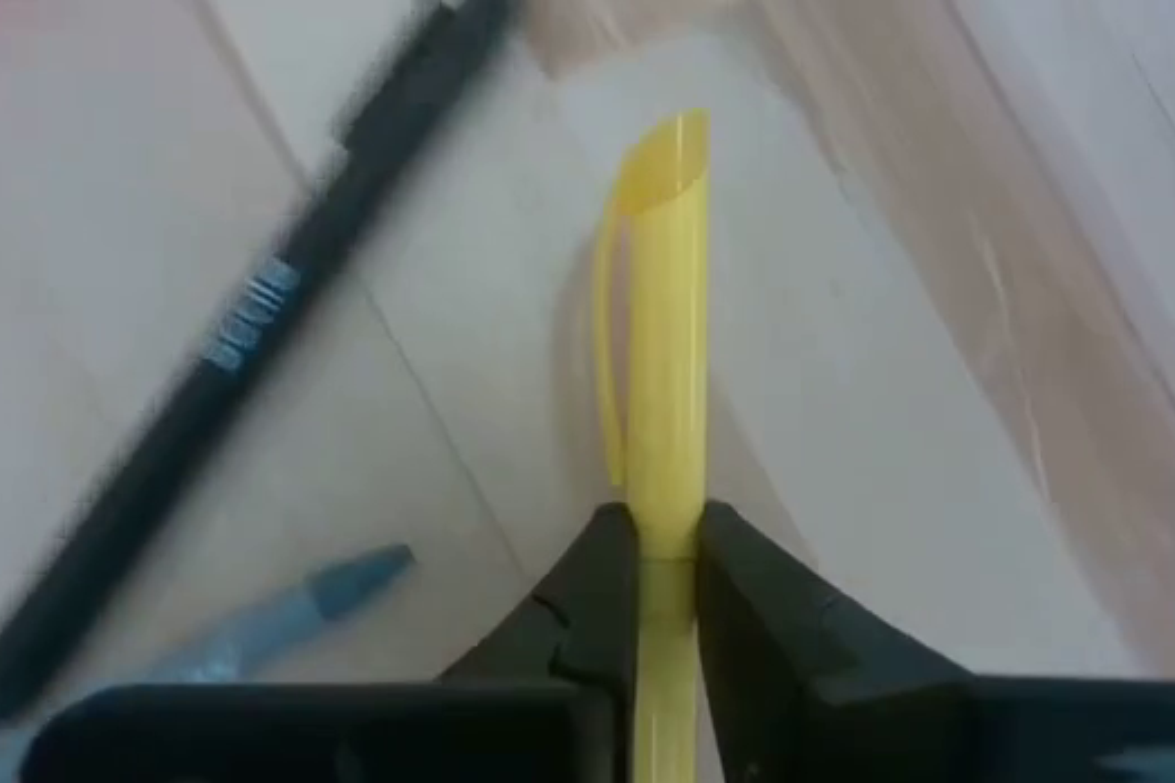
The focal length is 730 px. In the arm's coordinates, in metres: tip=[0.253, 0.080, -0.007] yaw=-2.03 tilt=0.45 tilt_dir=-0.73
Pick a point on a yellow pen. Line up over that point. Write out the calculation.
Yellow pen: pixel (658, 337)
Where the gripper would land: (644, 527)
Gap right in the image: about -0.002 m
Gap up in the image: about 0.028 m
Image right, in the arm's axes = (cos(yaw), sin(yaw)) = (cos(-2.03), sin(-2.03)) = (-0.443, -0.896)
Image up, in the arm's axes = (-sin(yaw), cos(yaw)) = (0.896, -0.443)
Move = gap right * image right + gap up * image up = -0.002 * (-0.443, -0.896) + 0.028 * (0.896, -0.443) = (0.026, -0.011) m
New position = tip + move = (0.253, 0.080) + (0.026, -0.011) = (0.279, 0.069) m
Distance to move = sqrt(0.026^2 + (-0.011)^2) = 0.028 m
Lined up already (within 0.02 m)? 0.028 >= 0.02, so no
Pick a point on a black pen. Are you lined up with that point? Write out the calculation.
Black pen: pixel (252, 337)
Where the gripper would land: (644, 527)
Gap right in the image: about -0.060 m
Gap up in the image: about 0.029 m
Image right, in the arm's axes = (cos(yaw), sin(yaw)) = (cos(-2.03), sin(-2.03)) = (-0.443, -0.896)
Image up, in the arm's axes = (-sin(yaw), cos(yaw)) = (0.896, -0.443)
Move = gap right * image right + gap up * image up = -0.060 * (-0.443, -0.896) + 0.029 * (0.896, -0.443) = (0.053, 0.041) m
New position = tip + move = (0.253, 0.080) + (0.053, 0.041) = (0.306, 0.121) m
Distance to move = sqrt(0.053^2 + 0.041^2) = 0.067 m
Lined up (within 0.02 m)? 0.067 >= 0.02, so no
